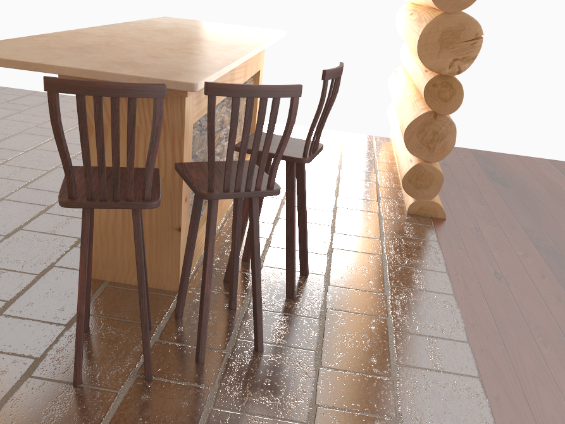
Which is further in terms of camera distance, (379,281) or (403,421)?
(379,281)

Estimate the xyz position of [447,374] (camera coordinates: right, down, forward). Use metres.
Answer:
(0.82, 0.80, 2.76)

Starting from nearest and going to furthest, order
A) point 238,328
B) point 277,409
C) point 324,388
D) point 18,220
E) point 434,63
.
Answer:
point 277,409
point 324,388
point 238,328
point 18,220
point 434,63

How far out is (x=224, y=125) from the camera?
13.2ft

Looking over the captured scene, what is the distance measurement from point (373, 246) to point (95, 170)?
7.31 feet

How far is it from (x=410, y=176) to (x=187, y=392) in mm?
2849

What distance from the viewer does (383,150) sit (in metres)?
6.58

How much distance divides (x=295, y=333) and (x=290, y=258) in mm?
460

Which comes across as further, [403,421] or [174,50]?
[174,50]

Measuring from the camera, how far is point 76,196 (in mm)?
2146

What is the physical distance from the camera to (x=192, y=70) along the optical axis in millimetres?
2711

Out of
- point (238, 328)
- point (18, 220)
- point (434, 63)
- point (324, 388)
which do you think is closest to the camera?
point (324, 388)

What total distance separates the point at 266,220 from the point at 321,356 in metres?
1.68

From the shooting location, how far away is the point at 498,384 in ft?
8.95

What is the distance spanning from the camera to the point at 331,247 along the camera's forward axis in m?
3.99

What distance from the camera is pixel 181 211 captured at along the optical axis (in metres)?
3.03

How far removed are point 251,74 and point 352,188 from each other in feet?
4.63

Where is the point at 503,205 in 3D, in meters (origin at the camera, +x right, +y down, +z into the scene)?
(2.06, -0.06, 5.21)

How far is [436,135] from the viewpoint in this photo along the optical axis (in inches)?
176

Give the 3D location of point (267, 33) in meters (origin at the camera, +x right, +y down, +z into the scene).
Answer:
(-0.13, -1.57, 4.97)

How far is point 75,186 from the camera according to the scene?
213 centimetres

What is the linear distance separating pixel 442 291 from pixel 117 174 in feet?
7.45

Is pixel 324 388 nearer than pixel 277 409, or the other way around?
pixel 277 409
